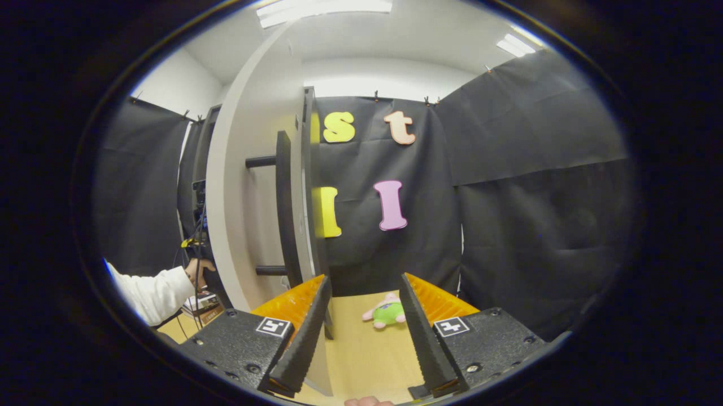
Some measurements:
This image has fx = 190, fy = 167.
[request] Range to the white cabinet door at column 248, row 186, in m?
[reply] 0.126 m.
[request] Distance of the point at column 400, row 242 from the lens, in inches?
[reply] 40.8 in.
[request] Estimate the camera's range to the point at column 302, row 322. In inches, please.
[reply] 3.0 in.
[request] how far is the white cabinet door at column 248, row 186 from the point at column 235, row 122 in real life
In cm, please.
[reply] 6.0 cm.
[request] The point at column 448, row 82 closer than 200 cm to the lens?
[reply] Yes.
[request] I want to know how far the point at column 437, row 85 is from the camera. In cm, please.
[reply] 107.2 cm.
